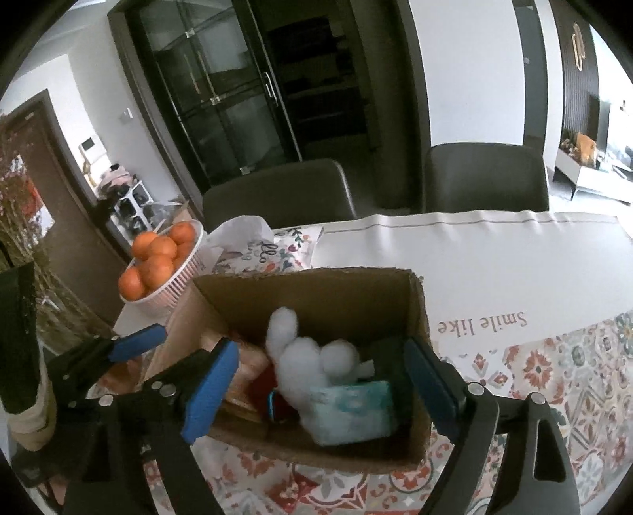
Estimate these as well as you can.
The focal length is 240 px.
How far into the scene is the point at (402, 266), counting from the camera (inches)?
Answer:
14.9 in
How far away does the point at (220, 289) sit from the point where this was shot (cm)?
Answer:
24.7 cm
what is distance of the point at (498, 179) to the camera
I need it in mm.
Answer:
422 mm
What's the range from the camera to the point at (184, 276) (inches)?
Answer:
16.5 in
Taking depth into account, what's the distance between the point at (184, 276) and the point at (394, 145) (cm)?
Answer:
136.2 cm
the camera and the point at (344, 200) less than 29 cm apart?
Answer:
no
